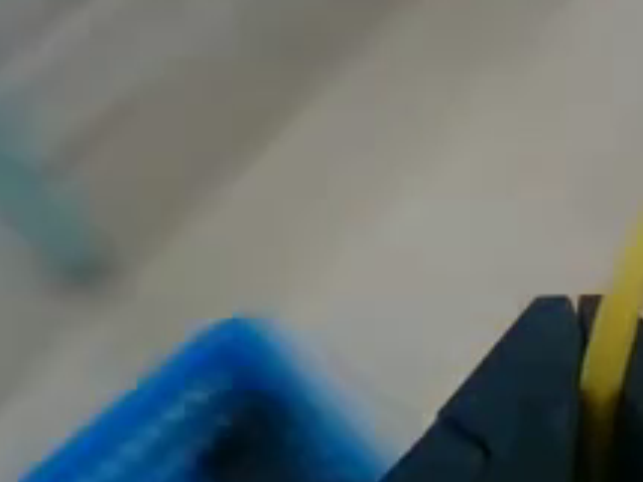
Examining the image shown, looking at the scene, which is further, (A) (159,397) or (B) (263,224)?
(B) (263,224)

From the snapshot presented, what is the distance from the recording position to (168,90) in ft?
1.182

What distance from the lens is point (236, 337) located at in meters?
0.263

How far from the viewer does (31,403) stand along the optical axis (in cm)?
32.2

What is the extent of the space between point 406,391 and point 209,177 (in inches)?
4.02

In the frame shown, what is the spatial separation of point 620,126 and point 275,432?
0.532 feet

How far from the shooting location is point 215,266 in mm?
333

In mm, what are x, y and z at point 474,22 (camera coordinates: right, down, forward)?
(59, -84, 361)

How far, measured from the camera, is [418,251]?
1.077 feet

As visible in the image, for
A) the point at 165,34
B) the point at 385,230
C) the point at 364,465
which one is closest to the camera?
the point at 364,465

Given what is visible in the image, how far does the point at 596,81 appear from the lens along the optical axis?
0.347 m

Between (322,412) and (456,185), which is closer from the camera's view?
(322,412)

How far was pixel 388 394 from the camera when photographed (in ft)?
1.021

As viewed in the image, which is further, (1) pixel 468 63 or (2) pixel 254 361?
(1) pixel 468 63

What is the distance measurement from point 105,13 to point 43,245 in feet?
0.315

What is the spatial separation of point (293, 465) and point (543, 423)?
231 mm

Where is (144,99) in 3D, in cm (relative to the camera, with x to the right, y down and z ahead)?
(-6.2, -5.2, 36.0)

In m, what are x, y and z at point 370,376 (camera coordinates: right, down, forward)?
(0.017, 0.043, 0.314)

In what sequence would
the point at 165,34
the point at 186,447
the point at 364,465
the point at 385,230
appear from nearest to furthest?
the point at 364,465 → the point at 186,447 → the point at 385,230 → the point at 165,34

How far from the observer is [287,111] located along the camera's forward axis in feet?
1.158

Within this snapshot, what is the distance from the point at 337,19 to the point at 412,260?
102 millimetres

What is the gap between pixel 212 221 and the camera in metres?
0.339
